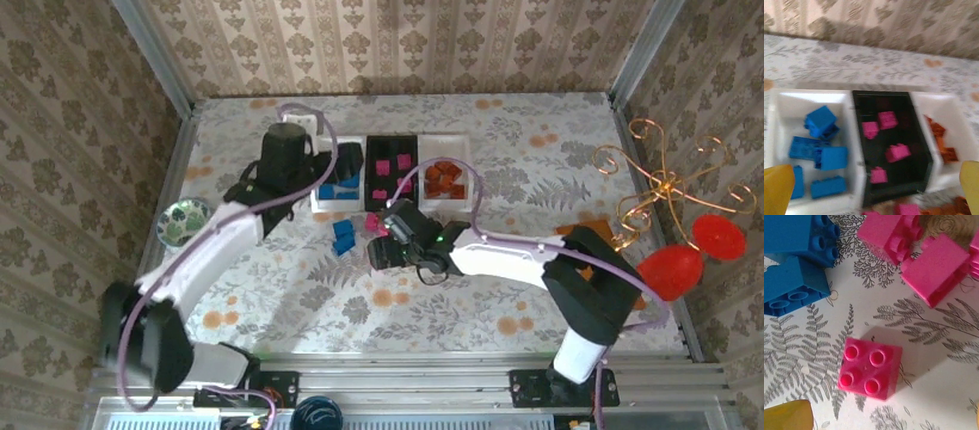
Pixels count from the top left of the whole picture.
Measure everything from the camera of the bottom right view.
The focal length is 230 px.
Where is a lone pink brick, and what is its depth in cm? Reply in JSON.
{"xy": [870, 368], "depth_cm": 13.1}
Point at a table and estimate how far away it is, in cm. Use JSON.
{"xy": [949, 341], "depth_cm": 14.1}
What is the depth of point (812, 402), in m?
0.16
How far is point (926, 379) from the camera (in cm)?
14.2
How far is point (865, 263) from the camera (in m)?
0.16
